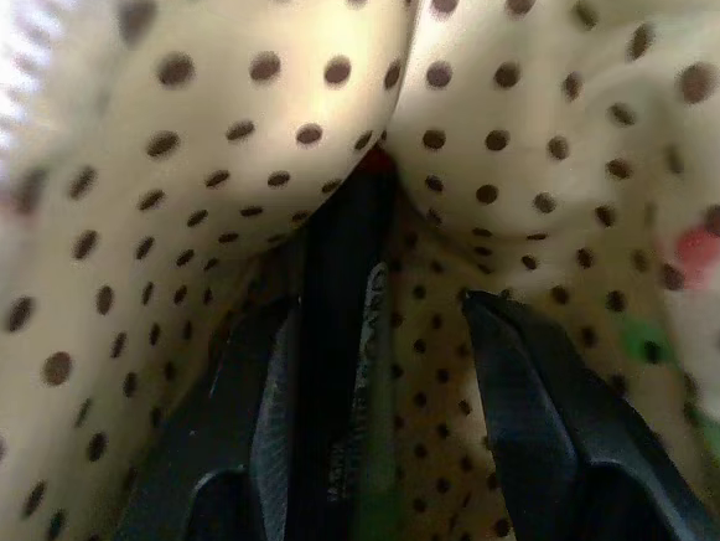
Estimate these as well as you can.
Query: how much further back is the markers at (x=348, y=381) compared to pixel (x=669, y=434)
[millimeters] Digits only.
Result: 27
Query: Pixel (x=273, y=227): how much farther than pixel (x=325, y=67) in millimeters? Digits only.
Result: 26
Query: need distance pixel (x=176, y=204) to pixel (x=276, y=200)
[millimeters] Digits only.
Result: 18
Query: Next, the distance between the markers at (x=348, y=381) and pixel (x=272, y=150). [millimeters] Digits only.
Result: 53
Query: Find the depth of pixel (x=272, y=150). [millimeters] Digits only.
Result: 72
Query: How far off is pixel (x=694, y=236) from whoever took this picture in millimeters? Digits only.
Result: 63
Query: Tell me the distance from the viewpoint to pixel (x=276, y=200). [millimeters] Digits only.
Result: 84
